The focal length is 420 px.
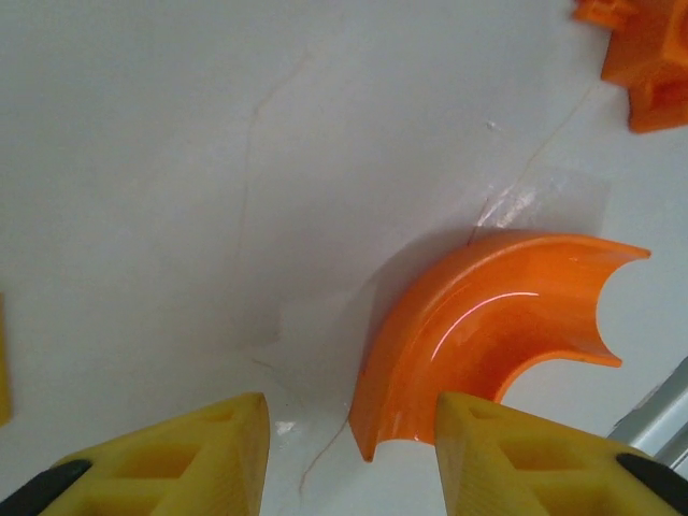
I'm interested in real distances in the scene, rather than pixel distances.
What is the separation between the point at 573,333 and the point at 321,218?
0.07 metres

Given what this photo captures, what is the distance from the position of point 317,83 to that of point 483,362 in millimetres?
82

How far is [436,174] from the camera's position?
11.3 cm

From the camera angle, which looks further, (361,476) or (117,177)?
(361,476)

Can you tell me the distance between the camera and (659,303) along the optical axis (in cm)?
13.2

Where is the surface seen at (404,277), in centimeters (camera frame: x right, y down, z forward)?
(1.6, 0.6, 11.5)

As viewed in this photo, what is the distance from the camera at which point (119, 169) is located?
98mm

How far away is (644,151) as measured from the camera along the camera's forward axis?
12.4cm

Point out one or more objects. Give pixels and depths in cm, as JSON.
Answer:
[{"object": "orange arch", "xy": [484, 321], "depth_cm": 10.9}]

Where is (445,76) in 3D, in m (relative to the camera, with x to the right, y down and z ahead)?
(0.026, -0.047, 0.110)

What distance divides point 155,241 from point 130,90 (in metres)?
0.04

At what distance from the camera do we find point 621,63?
4.43 inches

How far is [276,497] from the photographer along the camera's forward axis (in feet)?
0.38

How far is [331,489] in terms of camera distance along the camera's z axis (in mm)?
118

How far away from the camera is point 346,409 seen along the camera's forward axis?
116mm

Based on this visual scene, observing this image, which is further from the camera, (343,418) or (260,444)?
(343,418)

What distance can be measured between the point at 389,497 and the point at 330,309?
2.34 inches
